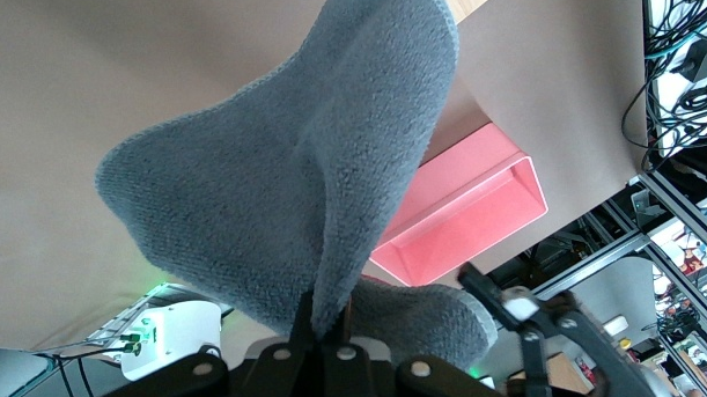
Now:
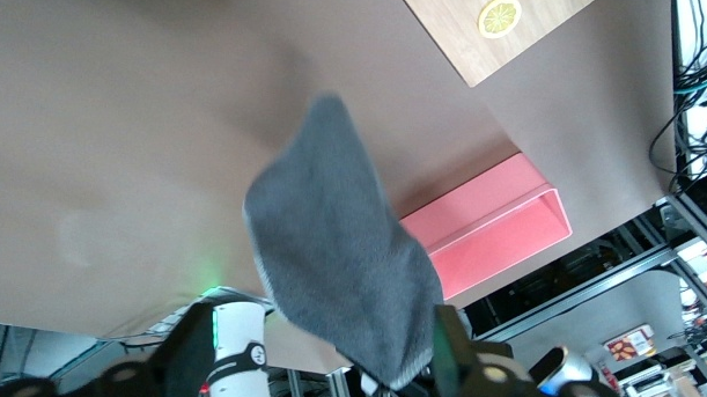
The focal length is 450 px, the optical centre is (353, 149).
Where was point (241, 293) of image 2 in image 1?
[192, 291]
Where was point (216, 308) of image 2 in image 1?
[165, 308]
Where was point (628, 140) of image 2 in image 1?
[601, 110]
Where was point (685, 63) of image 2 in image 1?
[655, 23]
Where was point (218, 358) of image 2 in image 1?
[164, 364]
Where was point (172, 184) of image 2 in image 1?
[98, 156]
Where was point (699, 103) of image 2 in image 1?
[669, 69]
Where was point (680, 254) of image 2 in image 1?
[653, 238]
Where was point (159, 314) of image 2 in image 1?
[97, 319]
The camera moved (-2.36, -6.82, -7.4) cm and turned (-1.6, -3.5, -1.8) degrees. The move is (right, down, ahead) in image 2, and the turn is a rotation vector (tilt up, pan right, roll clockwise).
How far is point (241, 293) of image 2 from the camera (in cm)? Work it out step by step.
Match in image 1: (192, 291)
Lens distortion: small
With the camera's turn undone = (192, 291) rotated by (1.6, 3.5, 1.8) degrees = (220, 270)
Parallax in y = 270 - 293 = -23 px
Pixels from centre = 270 - 149 = 121 px
Depth = (focal length × move down - pixels from centre × move ahead) / parallax = (450 × (-6.82) - 121 × (-7.4)) / (-23) = (-3069 - (-895.4)) / (-23) = -2173.6 / (-23) = 94.5 cm
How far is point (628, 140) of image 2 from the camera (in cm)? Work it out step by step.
Match in image 1: (601, 110)
Lens distortion: small
With the camera's turn undone = (601, 110) rotated by (1.6, 3.5, 1.8) degrees = (640, 104)
Parallax in y = 104 - 140 = -36 px
Pixels from centre = 104 - 149 = -45 px
Depth = (focal length × move down - pixels from centre × move ahead) / parallax = (450 × (-6.82) - (-45) × (-7.4)) / (-36) = (-3069 - 333) / (-36) = -3402 / (-36) = 94.5 cm
